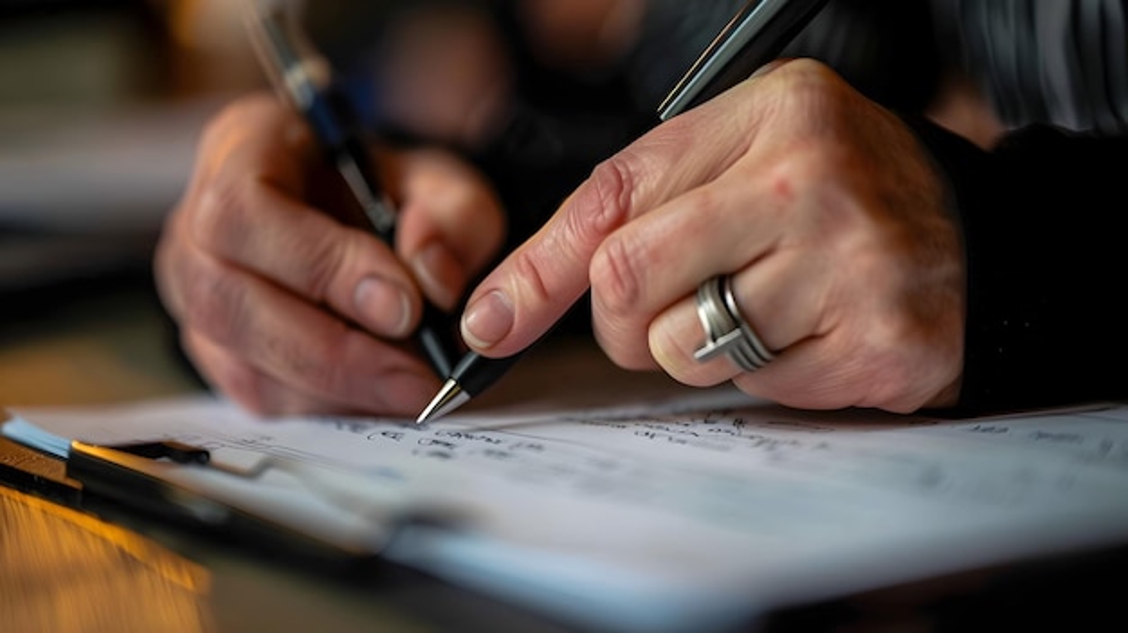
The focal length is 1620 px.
The silver ring located at (728, 327) — depth?
[1] 0.680 m
[2] 0.325 m
[3] 0.156 m
[4] 1.420 m

2

please estimate depth for pixel (860, 309)
[1] 0.323 m
[2] 0.648 m

1

Guess how far pixel (703, 366) is from the lens.
[1] 0.336 m
[2] 0.087 m
[3] 0.171 m
[4] 0.045 m

1

Is the separation between pixel (1100, 49) and the camera under 0.21 m?
[1] No
[2] Yes

1

Find the depth of pixel (1031, 174).
[1] 0.584 m
[2] 0.349 m

2

need distance pixel (1031, 174) to the silver ring located at (728, 327)
[1] 0.079 m
[2] 0.171 m

1

How far apart are pixel (703, 366) and pixel (860, 309) in real space, point to point?
[1] 0.035 m
[2] 0.023 m

1

